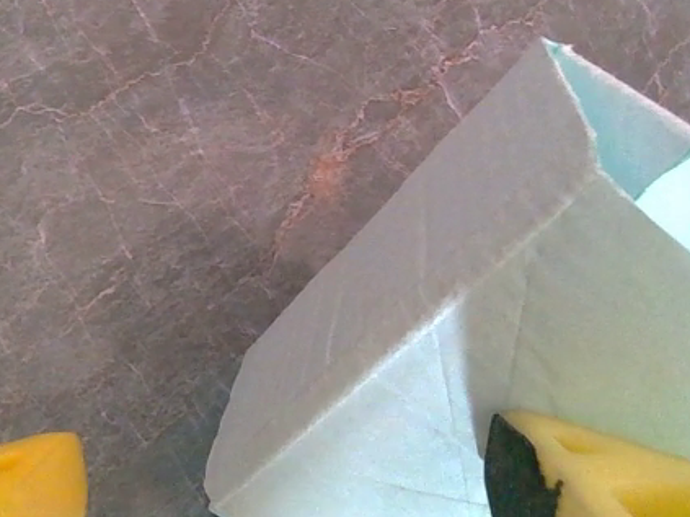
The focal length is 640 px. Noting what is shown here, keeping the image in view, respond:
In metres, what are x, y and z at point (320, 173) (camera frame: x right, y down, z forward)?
(-0.007, -0.025, 0.185)

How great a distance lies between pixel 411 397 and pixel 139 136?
9.8cm

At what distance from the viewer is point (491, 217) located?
0.086 metres

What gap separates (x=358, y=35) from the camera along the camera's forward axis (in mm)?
200

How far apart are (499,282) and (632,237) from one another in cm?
1.6

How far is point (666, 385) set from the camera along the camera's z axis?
8.5cm

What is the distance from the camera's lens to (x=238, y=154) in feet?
0.557

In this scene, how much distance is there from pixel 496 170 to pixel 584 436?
3.7cm

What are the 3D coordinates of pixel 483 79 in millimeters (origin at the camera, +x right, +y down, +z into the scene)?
(50, -65, 234)

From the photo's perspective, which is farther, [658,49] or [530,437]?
[658,49]

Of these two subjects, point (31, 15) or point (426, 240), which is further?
point (31, 15)

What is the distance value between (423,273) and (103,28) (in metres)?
0.109

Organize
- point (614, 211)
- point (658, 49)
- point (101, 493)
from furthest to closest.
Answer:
1. point (658, 49)
2. point (101, 493)
3. point (614, 211)

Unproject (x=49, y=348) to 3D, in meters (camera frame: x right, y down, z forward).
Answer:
(-0.065, 0.020, 0.137)

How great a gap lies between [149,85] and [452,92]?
4.31 inches

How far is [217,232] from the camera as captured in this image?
0.164m

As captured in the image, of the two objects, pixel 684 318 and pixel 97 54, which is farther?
pixel 97 54

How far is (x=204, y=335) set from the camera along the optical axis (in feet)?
0.520

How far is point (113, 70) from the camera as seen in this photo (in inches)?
5.96

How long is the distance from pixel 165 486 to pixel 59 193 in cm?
7.2

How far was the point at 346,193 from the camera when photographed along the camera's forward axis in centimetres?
19.0

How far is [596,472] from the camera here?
0.245 ft

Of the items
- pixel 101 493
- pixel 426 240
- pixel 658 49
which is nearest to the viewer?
pixel 426 240
